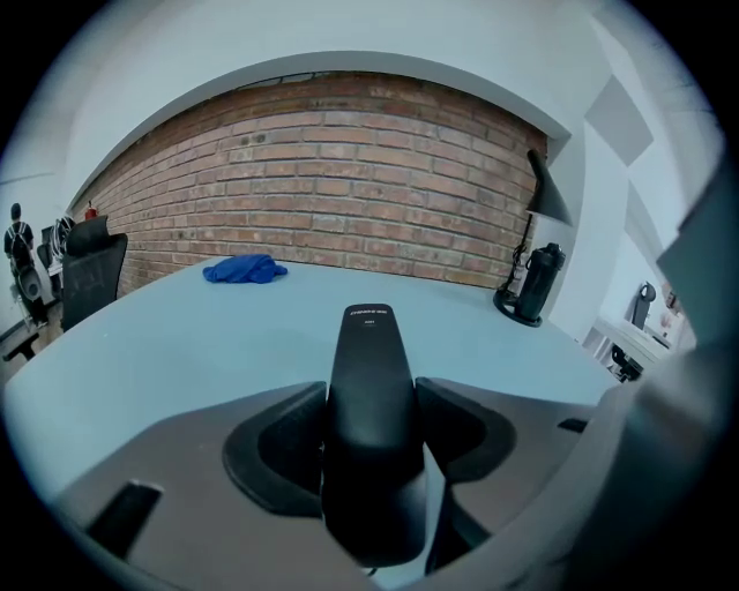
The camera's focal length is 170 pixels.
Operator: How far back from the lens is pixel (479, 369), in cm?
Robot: About 22.6cm.
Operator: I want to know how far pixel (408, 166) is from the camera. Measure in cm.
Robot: I'd say 46.6cm.
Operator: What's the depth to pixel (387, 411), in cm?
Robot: Pixel (387, 411) sits about 8.1cm away.
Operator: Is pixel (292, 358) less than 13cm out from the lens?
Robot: No
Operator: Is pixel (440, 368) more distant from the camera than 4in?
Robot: Yes
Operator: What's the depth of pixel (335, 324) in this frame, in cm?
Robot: Maybe 29.3cm.
